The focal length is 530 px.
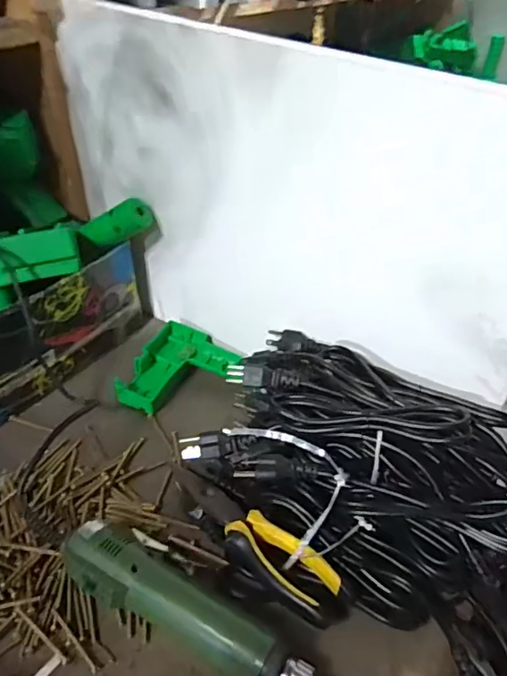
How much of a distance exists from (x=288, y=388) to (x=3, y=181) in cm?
38.2

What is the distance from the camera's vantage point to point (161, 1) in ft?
2.164

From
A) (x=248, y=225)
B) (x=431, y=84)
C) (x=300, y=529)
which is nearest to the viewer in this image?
(x=431, y=84)

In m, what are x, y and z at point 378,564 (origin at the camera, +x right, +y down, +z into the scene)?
(0.098, 0.178, 0.402)

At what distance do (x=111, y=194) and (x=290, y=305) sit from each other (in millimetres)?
246

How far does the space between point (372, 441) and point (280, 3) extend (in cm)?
67.9

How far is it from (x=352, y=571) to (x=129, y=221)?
396 millimetres

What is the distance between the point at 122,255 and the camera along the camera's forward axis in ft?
1.947

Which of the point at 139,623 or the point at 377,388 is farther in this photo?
the point at 377,388

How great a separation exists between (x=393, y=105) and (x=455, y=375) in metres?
0.222

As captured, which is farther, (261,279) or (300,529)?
(261,279)

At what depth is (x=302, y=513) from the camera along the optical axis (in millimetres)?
424

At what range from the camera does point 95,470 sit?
0.498m

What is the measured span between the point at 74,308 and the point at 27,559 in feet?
0.802

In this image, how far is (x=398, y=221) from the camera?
429mm

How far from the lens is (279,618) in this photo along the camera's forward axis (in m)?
0.394

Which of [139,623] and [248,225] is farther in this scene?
[248,225]

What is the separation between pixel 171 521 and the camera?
45.8 centimetres

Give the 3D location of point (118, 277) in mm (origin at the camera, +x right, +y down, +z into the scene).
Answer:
(-150, -67, 603)

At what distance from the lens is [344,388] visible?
17.92 inches

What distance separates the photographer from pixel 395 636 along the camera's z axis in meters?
0.380

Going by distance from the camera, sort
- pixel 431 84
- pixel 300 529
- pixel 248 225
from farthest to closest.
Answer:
pixel 248 225 → pixel 300 529 → pixel 431 84

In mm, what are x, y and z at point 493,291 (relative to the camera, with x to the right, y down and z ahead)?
(183, -35, 396)
